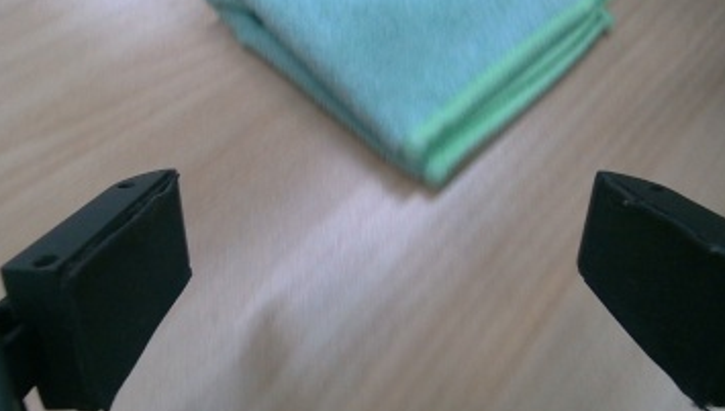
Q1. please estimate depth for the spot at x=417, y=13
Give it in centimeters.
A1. 18.5 cm.

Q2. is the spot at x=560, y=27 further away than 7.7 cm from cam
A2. Yep.

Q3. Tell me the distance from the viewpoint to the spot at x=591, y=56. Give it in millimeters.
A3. 190 mm.

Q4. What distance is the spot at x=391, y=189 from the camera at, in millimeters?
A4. 160 mm.

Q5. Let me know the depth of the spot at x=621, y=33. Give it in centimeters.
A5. 19.6 cm.

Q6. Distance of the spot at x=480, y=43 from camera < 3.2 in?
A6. Nope.

